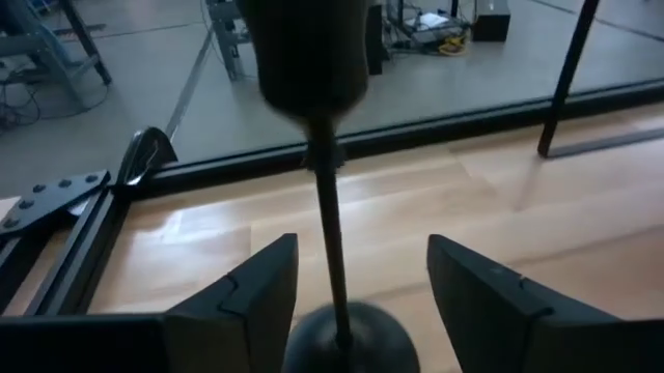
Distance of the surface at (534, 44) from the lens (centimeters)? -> 261.6
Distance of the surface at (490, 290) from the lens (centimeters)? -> 7.1
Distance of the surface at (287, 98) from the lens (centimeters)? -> 7.2
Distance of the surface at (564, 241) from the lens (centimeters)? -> 21.3
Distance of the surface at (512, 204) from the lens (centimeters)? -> 24.4
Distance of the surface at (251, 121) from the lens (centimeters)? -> 234.8
